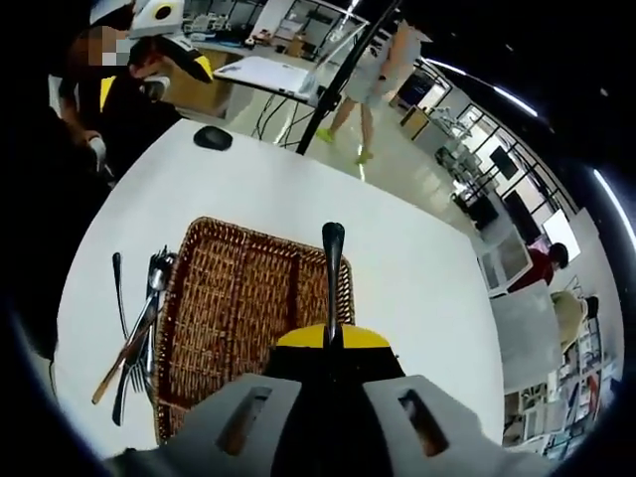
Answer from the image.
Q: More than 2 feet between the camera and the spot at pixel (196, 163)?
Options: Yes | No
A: No
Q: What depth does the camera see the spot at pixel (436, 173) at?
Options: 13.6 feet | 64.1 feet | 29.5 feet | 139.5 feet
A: 13.6 feet
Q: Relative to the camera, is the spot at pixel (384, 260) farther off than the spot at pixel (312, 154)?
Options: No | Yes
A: No
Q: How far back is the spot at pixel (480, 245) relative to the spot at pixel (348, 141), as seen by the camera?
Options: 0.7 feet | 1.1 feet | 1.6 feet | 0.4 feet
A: 1.6 feet
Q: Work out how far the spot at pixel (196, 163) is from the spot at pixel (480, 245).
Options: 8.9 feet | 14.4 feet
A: 14.4 feet
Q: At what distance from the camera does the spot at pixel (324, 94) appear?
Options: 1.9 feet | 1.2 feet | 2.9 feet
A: 1.9 feet
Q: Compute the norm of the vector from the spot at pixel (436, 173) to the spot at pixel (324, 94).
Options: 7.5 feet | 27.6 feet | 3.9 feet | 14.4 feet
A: 14.4 feet
